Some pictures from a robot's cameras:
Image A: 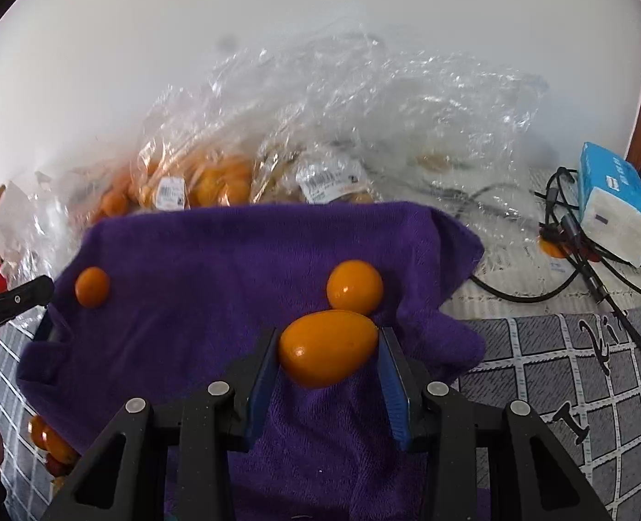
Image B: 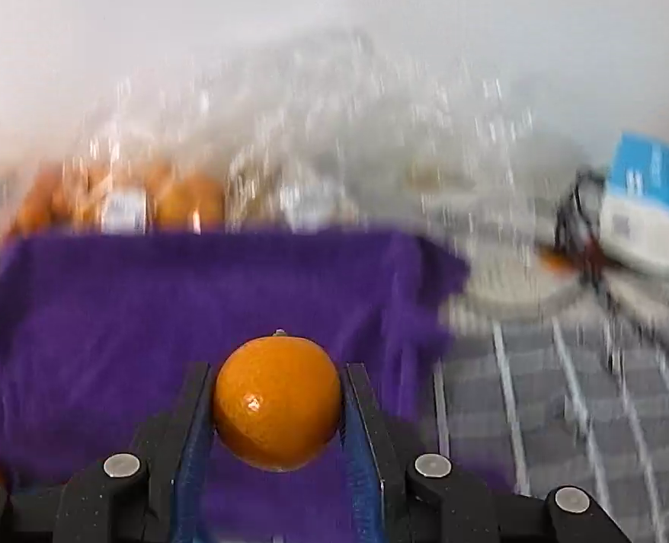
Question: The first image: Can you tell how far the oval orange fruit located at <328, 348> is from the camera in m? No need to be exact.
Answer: 0.10 meters

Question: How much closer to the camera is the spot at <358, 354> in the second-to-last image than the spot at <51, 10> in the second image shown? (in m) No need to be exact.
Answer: 0.27 meters

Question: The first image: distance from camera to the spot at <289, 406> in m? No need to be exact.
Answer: 0.14 meters

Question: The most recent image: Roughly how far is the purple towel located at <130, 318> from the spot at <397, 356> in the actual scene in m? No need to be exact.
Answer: 0.20 meters

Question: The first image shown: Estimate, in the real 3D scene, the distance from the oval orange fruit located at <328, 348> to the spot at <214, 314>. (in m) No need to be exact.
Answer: 0.12 meters

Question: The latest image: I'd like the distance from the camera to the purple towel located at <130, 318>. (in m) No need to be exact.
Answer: 0.32 meters

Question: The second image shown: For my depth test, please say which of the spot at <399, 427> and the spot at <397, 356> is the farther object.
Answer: the spot at <397, 356>

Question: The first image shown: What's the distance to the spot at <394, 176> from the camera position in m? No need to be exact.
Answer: 0.22 meters

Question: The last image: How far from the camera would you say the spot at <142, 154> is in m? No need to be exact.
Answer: 0.42 meters

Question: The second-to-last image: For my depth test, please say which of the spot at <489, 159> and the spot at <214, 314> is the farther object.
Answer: the spot at <489, 159>

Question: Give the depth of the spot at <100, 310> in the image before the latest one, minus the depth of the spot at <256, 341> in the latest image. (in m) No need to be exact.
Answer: 0.09 meters

